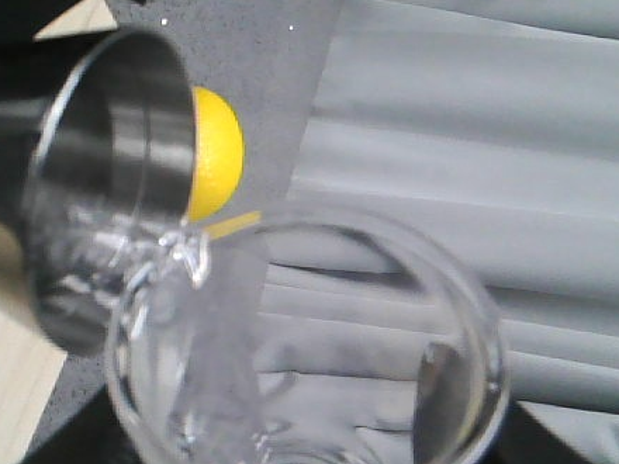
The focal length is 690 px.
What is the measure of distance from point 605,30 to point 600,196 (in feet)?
0.67

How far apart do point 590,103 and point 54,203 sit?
29.28 inches

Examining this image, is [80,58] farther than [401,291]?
No

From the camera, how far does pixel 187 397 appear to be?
0.348 ft

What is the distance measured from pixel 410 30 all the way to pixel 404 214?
0.25m

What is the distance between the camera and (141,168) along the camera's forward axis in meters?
0.11

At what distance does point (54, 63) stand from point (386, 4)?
825 mm

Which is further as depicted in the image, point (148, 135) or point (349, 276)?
point (349, 276)

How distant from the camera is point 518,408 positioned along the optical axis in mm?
95

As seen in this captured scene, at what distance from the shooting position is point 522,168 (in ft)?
2.52

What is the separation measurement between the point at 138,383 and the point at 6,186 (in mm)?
34

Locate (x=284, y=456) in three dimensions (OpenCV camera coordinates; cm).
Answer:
(-0.5, 4.2, 13.1)

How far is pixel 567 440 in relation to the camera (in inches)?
23.14

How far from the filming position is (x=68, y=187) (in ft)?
0.34

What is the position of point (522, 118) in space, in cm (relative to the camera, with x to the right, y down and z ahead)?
(23.8, -12.7, 76.9)

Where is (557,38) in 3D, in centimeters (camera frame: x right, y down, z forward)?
(27.9, -21.7, 77.3)

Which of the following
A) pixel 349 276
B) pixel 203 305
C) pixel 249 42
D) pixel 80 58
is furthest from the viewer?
pixel 249 42

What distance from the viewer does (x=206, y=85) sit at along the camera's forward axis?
503 mm

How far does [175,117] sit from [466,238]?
24.03 inches

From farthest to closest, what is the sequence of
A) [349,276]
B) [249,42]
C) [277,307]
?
[249,42], [349,276], [277,307]

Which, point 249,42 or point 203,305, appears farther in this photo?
point 249,42

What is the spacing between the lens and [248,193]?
2.057ft

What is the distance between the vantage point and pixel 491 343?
0.326ft
